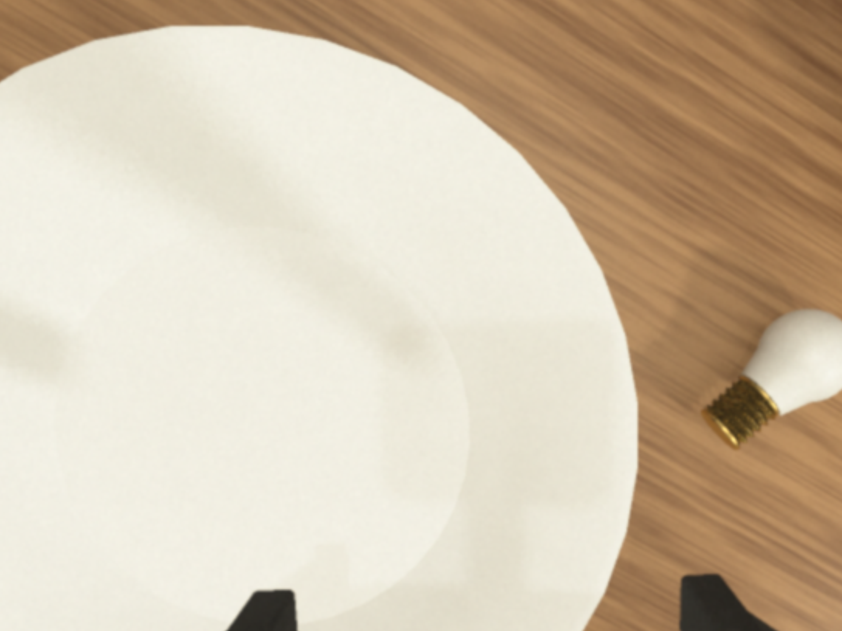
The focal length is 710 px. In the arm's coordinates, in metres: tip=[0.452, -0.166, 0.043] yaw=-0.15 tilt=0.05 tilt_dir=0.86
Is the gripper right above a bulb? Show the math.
Bulb: at (785, 374)
Spot straight below the gripper: (483, 532)
Offset right in the image ≈ 0.073 m
Offset up in the image ≈ 0.040 m
Image right, in the arm's axes = (cos(yaw), sin(yaw)) = (cos(-0.15), sin(-0.15)) = (0.989, -0.149)
Image up, in the arm's axes = (-sin(yaw), cos(yaw)) = (0.149, 0.989)
Move = offset right × image right + offset up × image up = 0.073 × (0.989, -0.149) + 0.040 × (0.149, 0.989) = (0.078, 0.029) m
Target = tip + move = (0.452, -0.166) + (0.078, 0.029) = (0.530, -0.137) m
Length of the move = √(0.078² + 0.029²) = 0.083 m
Lined up (within 0.02 m)? 0.083 ≥ 0.02, so no
